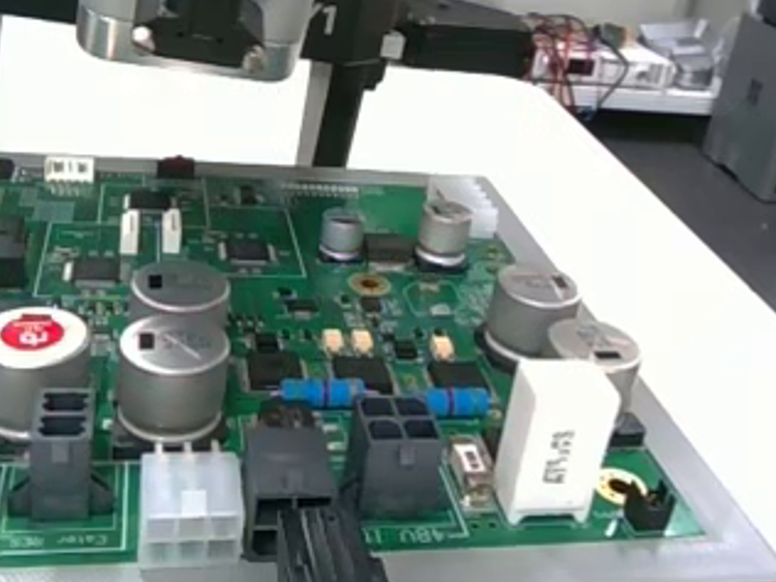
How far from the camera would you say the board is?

Approximately 23.1cm.

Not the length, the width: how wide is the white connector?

Approximately 1.4cm.

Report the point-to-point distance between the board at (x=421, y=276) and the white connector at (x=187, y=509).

Approximately 10.5cm.

